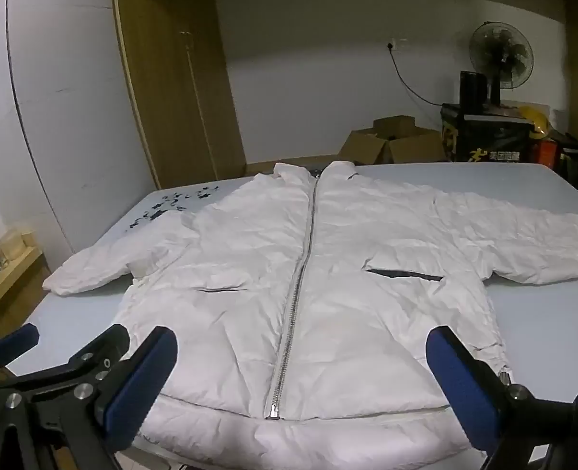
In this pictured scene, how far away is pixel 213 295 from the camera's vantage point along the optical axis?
0.416m

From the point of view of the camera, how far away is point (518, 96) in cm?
141.0

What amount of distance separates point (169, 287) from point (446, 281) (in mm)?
406

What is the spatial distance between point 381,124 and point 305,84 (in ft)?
1.920

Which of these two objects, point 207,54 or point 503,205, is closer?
point 503,205

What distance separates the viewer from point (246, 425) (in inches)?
9.37

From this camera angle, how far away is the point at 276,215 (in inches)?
23.77

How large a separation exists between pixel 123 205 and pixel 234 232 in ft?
1.859

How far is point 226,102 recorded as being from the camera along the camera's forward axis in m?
1.799

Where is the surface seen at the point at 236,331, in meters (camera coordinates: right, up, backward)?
(-0.065, -0.116, -0.342)

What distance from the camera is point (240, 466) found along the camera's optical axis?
20.4 centimetres

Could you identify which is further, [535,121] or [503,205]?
[535,121]

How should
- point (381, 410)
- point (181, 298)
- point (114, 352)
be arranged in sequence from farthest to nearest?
1. point (181, 298)
2. point (381, 410)
3. point (114, 352)

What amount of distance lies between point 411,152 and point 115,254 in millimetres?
1401

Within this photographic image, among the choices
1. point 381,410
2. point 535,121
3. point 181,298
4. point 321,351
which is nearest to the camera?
point 381,410

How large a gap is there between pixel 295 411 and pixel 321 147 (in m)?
1.926

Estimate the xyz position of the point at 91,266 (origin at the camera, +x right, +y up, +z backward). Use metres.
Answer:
(-0.474, -0.070, -0.587)

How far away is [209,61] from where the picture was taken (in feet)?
5.025

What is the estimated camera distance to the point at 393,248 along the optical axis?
41.1 cm

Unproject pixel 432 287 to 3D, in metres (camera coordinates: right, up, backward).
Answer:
(0.180, -0.065, -0.336)

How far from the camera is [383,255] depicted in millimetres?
395

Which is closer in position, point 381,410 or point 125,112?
point 381,410

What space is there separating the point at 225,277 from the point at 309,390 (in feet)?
0.767
